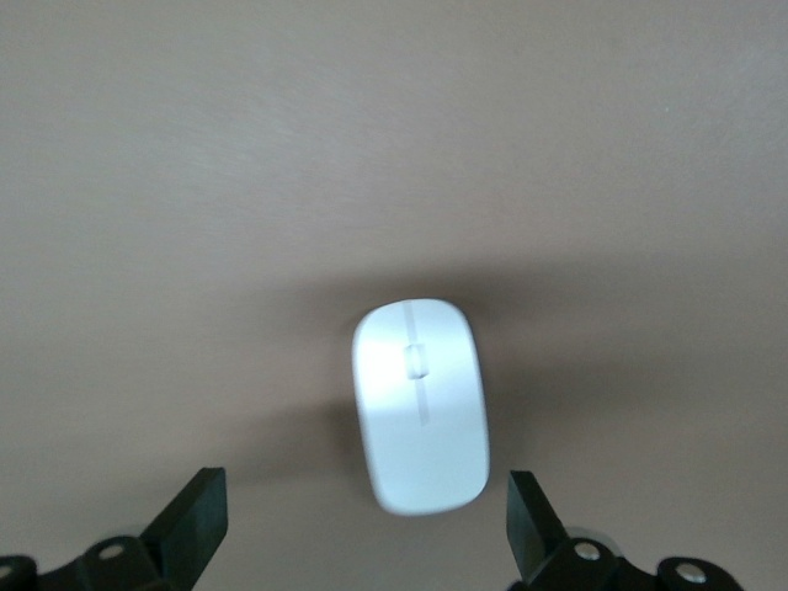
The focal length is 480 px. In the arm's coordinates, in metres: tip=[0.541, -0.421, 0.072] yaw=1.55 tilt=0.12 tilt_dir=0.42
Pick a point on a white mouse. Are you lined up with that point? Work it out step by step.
White mouse: at (419, 406)
Spot straight below the gripper: (368, 418)
Offset right in the image ≈ 0.023 m
Offset up in the image ≈ 0.005 m
Image right, in the arm's axes = (cos(yaw), sin(yaw)) = (cos(1.55), sin(1.55)) = (0.021, 1.000)
Image up, in the arm's axes = (-sin(yaw), cos(yaw)) = (-1.000, 0.021)
Move = offset right × image right + offset up × image up = 0.023 × (0.021, 1.000) + 0.005 × (-1.000, 0.021) = (-0.005, 0.023) m
Goal = tip + move = (0.541, -0.421) + (-0.005, 0.023) = (0.536, -0.398) m
Distance to move = √((-0.005)² + 0.023²) = 0.024 m
Lined up (within 0.02 m)? 0.024 ≥ 0.02, so no
